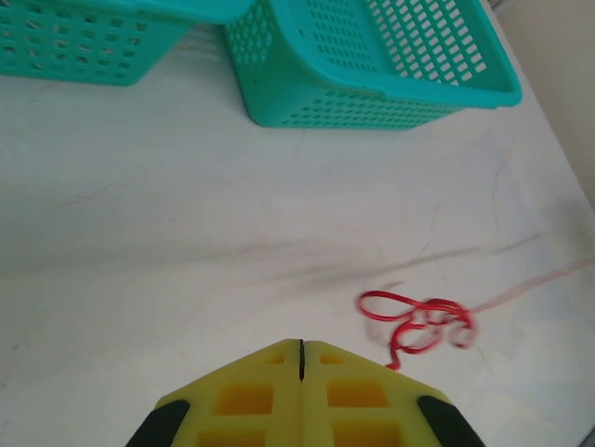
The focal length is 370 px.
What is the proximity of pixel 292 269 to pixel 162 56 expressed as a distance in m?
0.16

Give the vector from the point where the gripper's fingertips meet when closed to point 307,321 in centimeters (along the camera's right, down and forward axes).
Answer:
(0.5, 3.3, 15.8)

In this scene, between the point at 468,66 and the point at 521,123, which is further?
the point at 521,123

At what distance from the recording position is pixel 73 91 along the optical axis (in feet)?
0.73

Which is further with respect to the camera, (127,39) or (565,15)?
(565,15)

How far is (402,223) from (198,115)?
19.9cm

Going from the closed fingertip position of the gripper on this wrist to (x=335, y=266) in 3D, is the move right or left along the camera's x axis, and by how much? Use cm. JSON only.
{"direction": "right", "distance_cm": 2.7}

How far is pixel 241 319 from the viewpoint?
0.23m

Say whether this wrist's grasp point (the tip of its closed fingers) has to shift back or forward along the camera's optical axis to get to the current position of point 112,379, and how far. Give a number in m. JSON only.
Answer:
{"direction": "forward", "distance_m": 0.089}

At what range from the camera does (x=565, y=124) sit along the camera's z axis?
0.68 metres

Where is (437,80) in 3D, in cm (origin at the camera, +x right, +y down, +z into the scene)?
(14.2, -14.5, 37.1)

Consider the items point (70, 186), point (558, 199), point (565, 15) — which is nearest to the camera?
point (70, 186)

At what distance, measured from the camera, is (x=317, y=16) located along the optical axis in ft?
1.24

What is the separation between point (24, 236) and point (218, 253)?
102 millimetres

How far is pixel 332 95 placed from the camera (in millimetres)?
234

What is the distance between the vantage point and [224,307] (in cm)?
22.5

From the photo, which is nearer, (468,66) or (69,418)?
(69,418)

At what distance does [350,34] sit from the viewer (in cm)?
40.0

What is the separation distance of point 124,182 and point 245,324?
0.375ft

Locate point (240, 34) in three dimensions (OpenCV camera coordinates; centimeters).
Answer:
(-4.2, -13.5, 26.1)

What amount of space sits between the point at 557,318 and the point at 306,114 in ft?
1.27

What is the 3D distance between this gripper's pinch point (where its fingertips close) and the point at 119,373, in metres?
0.14

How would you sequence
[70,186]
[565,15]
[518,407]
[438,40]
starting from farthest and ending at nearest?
1. [565,15]
2. [438,40]
3. [518,407]
4. [70,186]

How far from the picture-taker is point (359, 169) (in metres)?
0.33

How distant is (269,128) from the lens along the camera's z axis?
0.29 metres

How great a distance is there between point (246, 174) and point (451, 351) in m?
0.23

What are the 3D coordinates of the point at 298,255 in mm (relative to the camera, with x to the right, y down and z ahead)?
(1, 24, 266)
